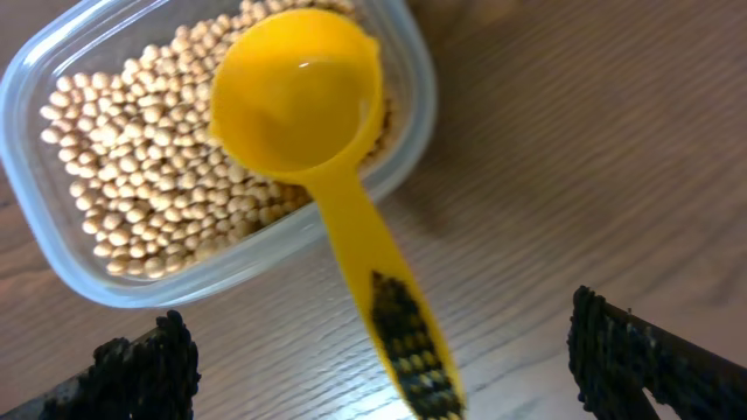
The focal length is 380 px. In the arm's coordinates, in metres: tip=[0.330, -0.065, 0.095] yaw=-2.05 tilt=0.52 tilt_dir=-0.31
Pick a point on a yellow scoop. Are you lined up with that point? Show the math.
Yellow scoop: pixel (297, 99)
Going straight down, the gripper lands at: (377, 324)
Error right in the picture ≈ -0.038 m
Error up in the picture ≈ 0.088 m
Picture right, in the arm's axes = (cos(yaw), sin(yaw)) = (cos(-2.05), sin(-2.05)) = (-0.461, -0.887)
Picture up, in the arm's axes = (-sin(yaw), cos(yaw)) = (0.887, -0.461)
Move = error right × picture right + error up × picture up = -0.038 × (-0.461, -0.887) + 0.088 × (0.887, -0.461) = (0.096, -0.007) m
Goal = tip + move = (0.330, -0.065) + (0.096, -0.007) = (0.426, -0.072) m
Distance to move = √(0.096² + (-0.007)²) = 0.096 m
Lined up (within 0.02 m)? 0.096 ≥ 0.02, so no
